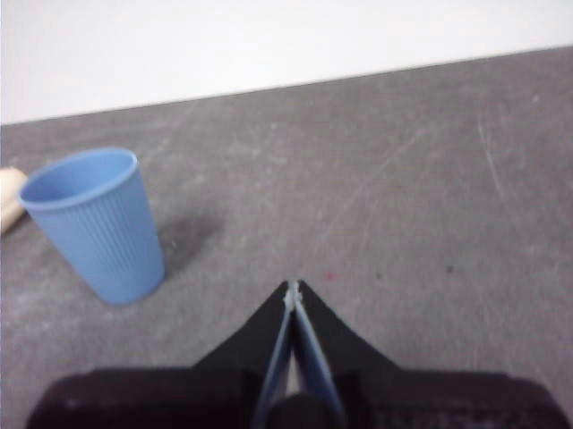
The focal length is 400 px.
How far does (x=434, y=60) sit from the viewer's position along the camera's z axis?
0.707 meters

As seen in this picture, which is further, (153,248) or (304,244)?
(304,244)

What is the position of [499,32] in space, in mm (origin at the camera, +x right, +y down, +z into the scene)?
(343, -302, 677)

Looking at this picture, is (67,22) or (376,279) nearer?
(376,279)

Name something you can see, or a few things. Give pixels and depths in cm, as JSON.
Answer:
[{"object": "cup", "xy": [96, 223], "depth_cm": 25.7}]

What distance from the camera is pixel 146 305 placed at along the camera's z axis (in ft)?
1.047

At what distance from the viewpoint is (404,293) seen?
0.947ft

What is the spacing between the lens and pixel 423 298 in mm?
282

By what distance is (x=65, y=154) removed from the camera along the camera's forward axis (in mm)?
620

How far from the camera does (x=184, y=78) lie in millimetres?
743

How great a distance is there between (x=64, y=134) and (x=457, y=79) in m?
0.658

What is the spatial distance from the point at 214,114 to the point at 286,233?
37.0 cm

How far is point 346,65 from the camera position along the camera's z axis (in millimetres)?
720

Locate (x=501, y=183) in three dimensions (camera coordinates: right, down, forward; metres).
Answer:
(0.196, -0.028, 0.381)

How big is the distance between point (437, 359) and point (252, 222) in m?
0.211

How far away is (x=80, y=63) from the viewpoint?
28.93 inches

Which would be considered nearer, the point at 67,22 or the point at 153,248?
the point at 153,248

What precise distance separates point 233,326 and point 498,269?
0.643 feet
